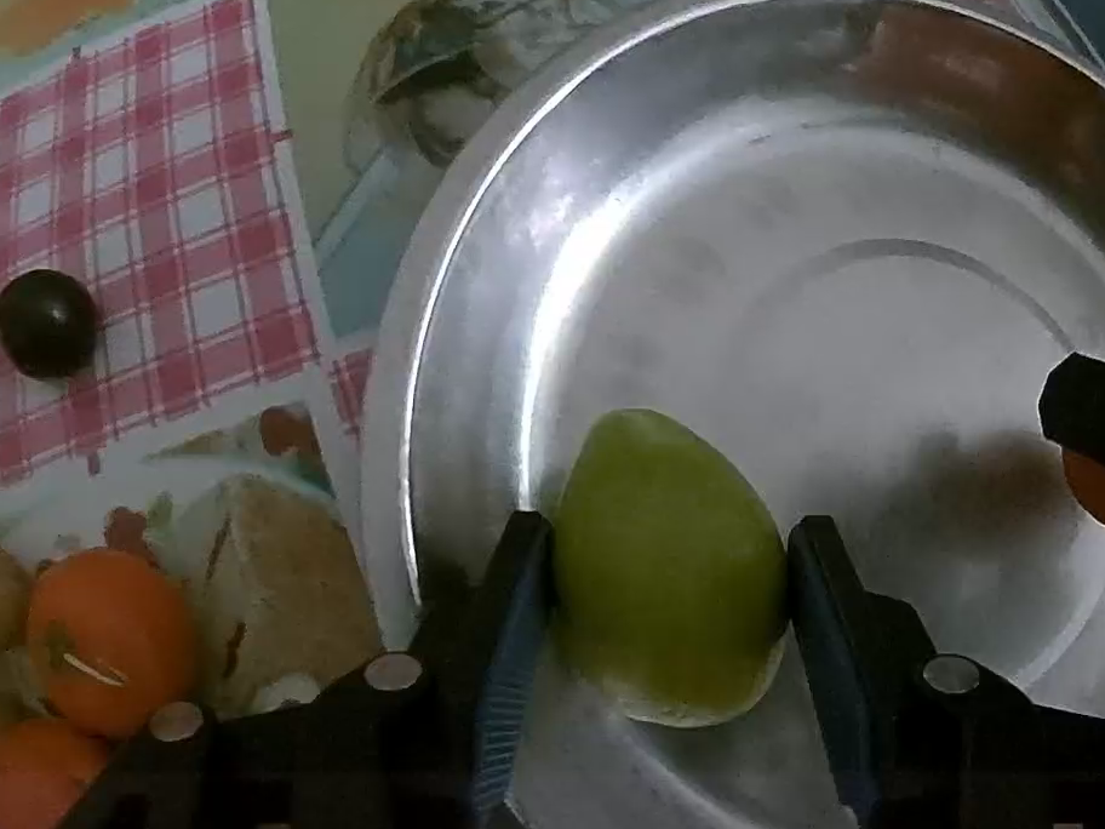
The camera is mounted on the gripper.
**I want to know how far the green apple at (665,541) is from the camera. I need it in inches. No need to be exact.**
4

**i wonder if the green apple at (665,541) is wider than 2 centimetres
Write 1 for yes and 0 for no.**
1

